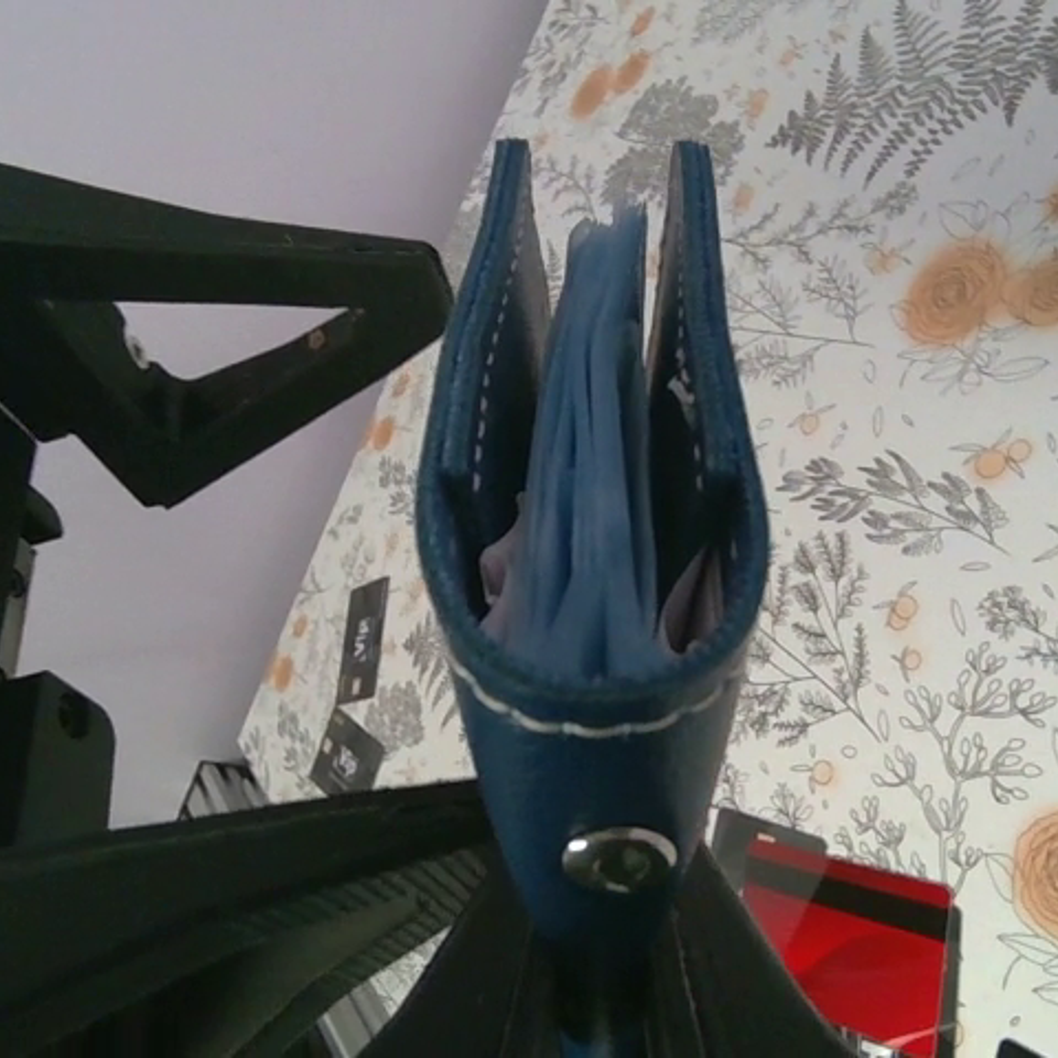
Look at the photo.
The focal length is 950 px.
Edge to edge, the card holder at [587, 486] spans 2.0 cm.
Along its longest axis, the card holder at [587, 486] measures 5.9 cm.
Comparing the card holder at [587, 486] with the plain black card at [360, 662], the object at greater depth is the plain black card.
